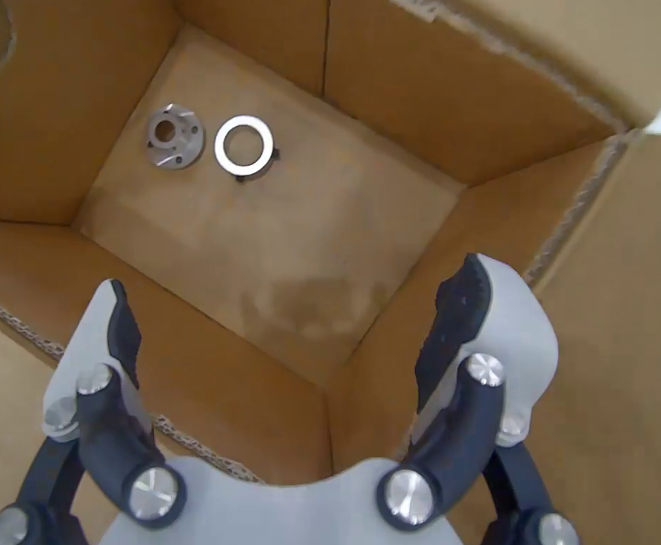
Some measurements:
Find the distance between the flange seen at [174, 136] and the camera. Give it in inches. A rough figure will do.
Approximately 11 in.

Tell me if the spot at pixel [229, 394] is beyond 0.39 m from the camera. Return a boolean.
False

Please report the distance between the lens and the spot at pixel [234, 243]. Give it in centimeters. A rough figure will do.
Approximately 29 cm.

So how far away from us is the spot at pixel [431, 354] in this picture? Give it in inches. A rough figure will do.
Approximately 4 in.

